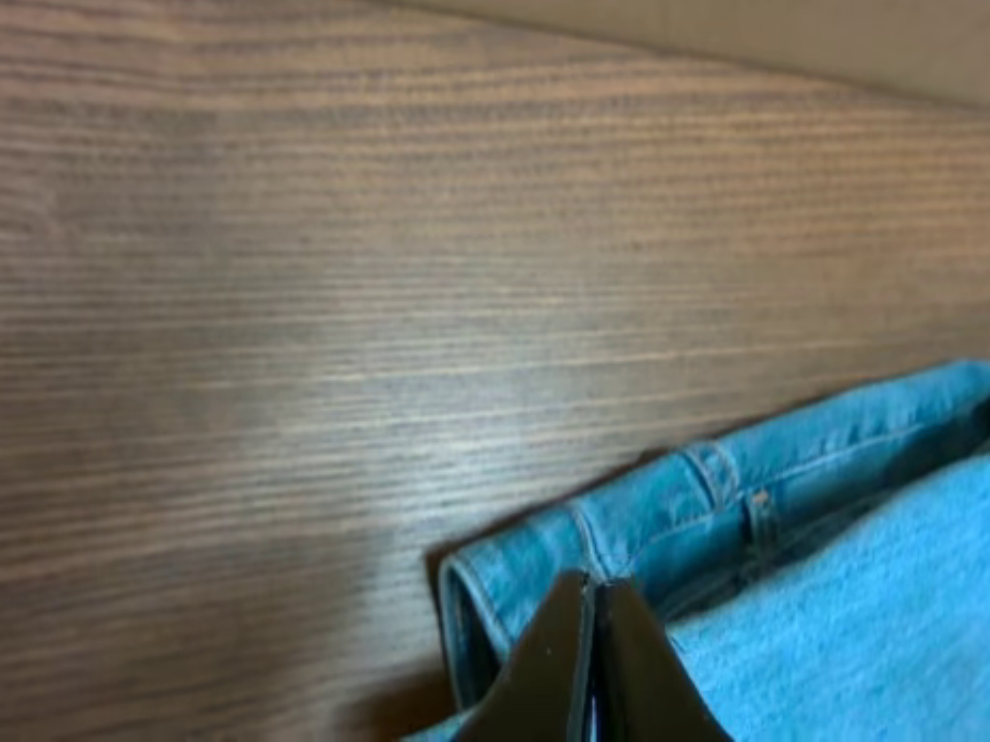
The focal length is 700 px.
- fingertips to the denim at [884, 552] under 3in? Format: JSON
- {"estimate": false}
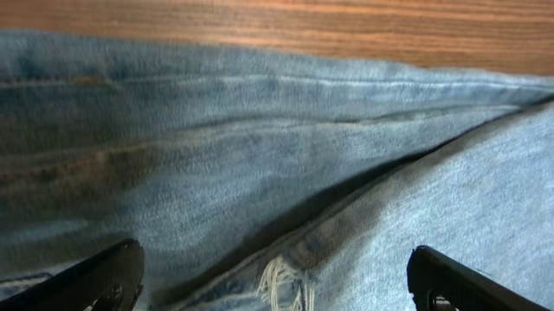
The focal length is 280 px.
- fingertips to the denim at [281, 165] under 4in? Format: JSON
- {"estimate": true}
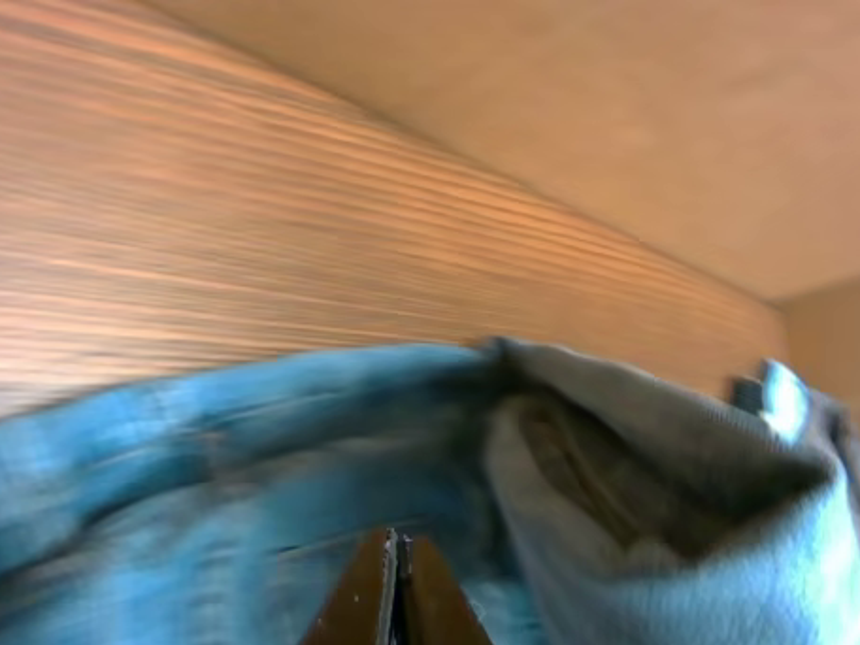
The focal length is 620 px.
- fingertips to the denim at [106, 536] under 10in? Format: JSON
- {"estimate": true}
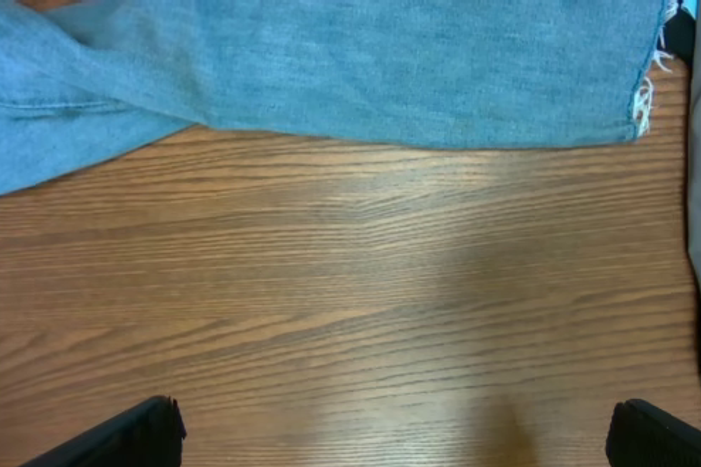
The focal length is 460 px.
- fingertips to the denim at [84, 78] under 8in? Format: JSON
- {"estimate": false}
